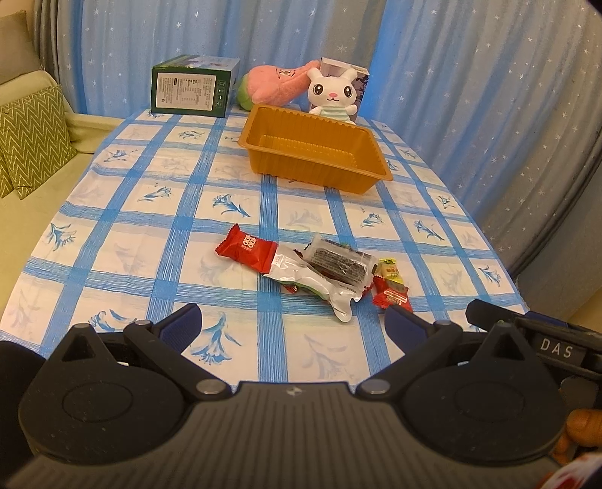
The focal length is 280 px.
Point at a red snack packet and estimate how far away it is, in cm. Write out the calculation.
Position in the image: (254, 252)
Edge pixels: (226, 238), (272, 259)
Size in pixels = sqrt((272 - 226)^2 + (259 - 238)^2) = 51 px
Actual size: about 6.3 cm
Distance from the camera = focal length * actual size / size in pixels = 280 * 6.3 / 51 = 34.6 cm
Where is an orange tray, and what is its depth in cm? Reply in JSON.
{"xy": [293, 145], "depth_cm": 61.1}
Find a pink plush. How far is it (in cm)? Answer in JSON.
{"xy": [272, 85], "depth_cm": 67.4}
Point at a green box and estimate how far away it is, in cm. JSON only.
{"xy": [189, 84], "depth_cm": 58.9}
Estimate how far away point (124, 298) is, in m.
0.269
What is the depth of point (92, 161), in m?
0.425
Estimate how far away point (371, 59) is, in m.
0.810
